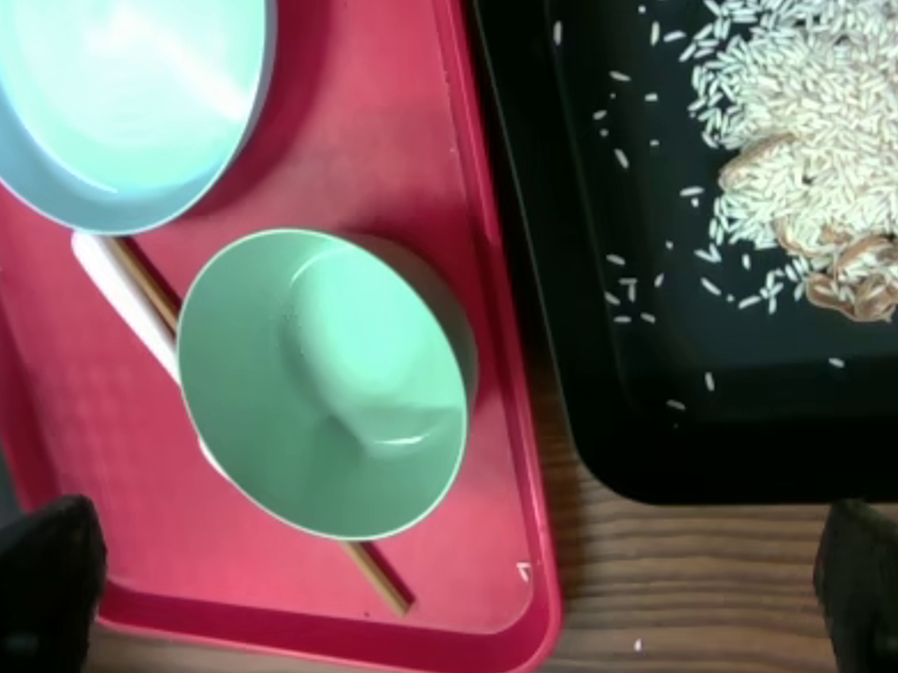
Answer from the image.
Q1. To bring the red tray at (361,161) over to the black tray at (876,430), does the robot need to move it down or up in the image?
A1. down

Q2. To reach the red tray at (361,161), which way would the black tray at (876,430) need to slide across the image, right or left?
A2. left

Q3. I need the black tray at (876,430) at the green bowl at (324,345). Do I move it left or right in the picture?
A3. left

